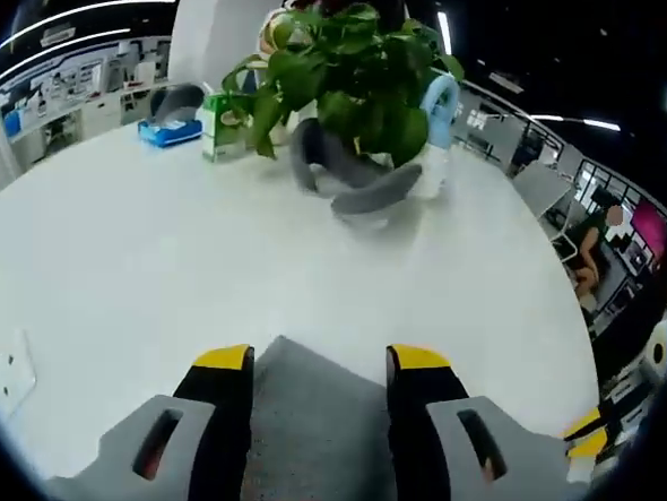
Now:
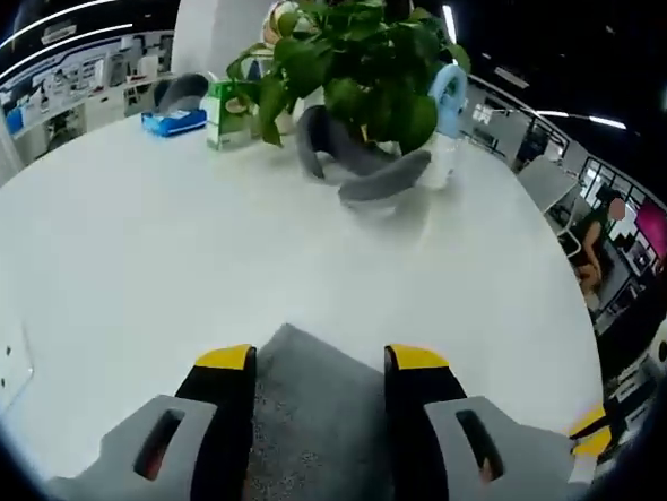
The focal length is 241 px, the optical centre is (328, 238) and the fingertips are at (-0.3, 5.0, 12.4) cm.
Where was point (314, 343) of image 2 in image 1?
[309, 355]
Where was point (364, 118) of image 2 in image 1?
[357, 129]
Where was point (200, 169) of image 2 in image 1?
[195, 180]
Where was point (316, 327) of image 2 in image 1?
[311, 339]
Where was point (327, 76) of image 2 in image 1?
[320, 89]
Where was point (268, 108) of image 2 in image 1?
[262, 120]
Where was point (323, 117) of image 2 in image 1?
[317, 129]
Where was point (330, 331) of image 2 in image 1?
[325, 343]
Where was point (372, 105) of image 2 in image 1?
[364, 118]
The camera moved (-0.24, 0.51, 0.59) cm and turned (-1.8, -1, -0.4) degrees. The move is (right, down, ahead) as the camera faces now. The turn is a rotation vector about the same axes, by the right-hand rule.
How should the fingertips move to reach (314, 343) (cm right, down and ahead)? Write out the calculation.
Match in image 1: (309, 355)
Lens distortion: small
Without the rotation = (309, 355) rotated by (1.8, 1, 0.4) degrees = (313, 346)
Shift in y = 346 - 343 = 3 px, too small to triangulate
Depth ~ 13.9 cm
Right of the camera ~ -0.9 cm
Down from the camera ~ 6.5 cm
From the fingertips = (right, down, depth) - fingertips = (-0.9, 6.5, 13.9) - (-0.3, 5.0, 12.4) = (-0.6, 1.5, 1.5) cm
If I closed now, would that point be between the fingertips? maybe
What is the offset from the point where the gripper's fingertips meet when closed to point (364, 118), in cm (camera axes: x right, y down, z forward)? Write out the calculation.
Match in image 1: (357, 129)
Lens distortion: small
Without the rotation = (357, 129) rotated by (1.8, 1, 0.4) degrees = (363, 120)
Shift in y = 120 - 118 = 2 px, too small to triangulate
Depth ~ 27.0 cm
Right of the camera ~ 4.5 cm
Down from the camera ~ -15.0 cm
From the fingertips = (right, down, depth) - fingertips = (4.5, -15.0, 27.0) - (-0.3, 5.0, 12.4) = (4.8, -20.0, 14.6) cm
If I closed now, would that point be between the fingertips? no
